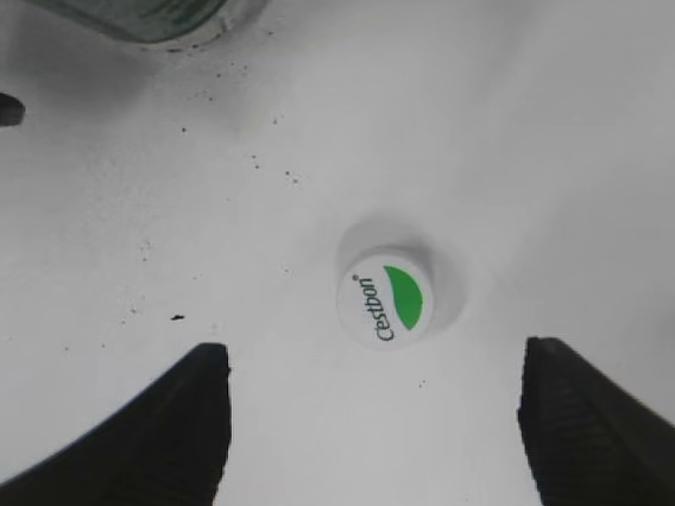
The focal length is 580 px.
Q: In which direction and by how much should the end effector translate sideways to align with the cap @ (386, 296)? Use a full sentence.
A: I need to move sideways to line up with the cap @ (386, 296), and the move is 0.004 m to the right.
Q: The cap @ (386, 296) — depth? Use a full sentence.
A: From the viewpoint of this photo, the cap @ (386, 296) is 0.176 m away.
